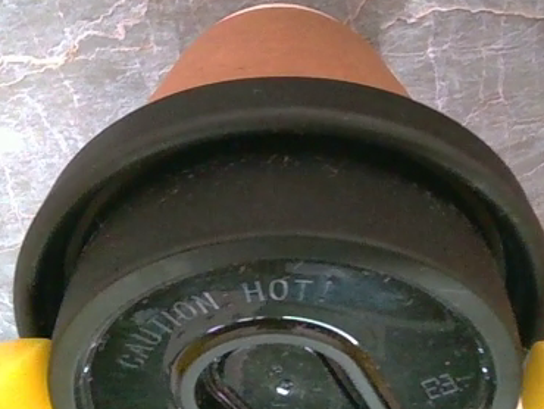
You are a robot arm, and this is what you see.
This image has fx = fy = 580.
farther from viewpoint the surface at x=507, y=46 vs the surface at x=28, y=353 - The surface at x=507, y=46.
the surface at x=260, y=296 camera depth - 77 mm.
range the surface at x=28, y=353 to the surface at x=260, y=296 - 37 mm.
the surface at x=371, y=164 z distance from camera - 78 mm.
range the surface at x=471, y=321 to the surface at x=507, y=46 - 114 mm.
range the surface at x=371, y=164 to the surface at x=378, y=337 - 24 mm.
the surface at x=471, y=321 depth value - 76 mm.
